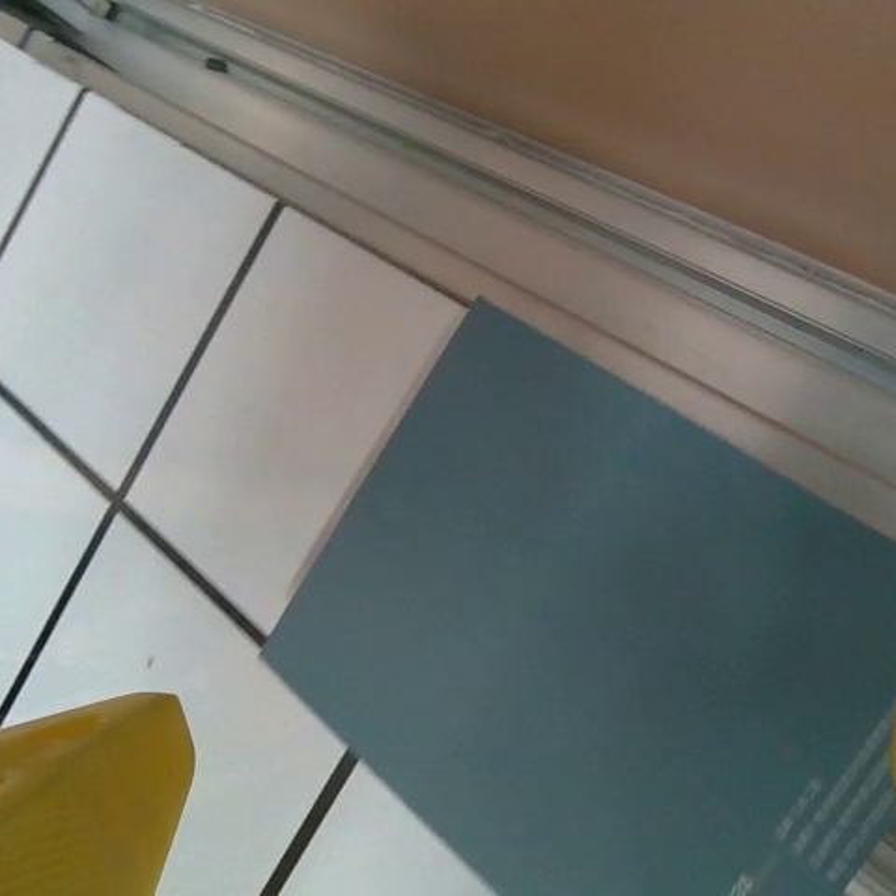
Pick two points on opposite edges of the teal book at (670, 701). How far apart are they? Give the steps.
Physical span ~ 11.9 cm
Opposite edges: (346, 513), (885, 826)
Span in the image = sqrt((885 - 346)**2 + (826 - 513)**2) = 623 px
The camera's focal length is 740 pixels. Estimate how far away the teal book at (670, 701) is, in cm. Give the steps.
Depth = focal length * physical span / span in the image = 740 * 11.9 / 623 = 14.1 cm
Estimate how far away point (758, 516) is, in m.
0.133
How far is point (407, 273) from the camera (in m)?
0.178
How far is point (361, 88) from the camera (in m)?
0.196
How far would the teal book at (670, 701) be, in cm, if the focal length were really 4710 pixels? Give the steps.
Depth = focal length * physical span / span in the image = 4710 * 11.9 / 623 = 90.0 cm
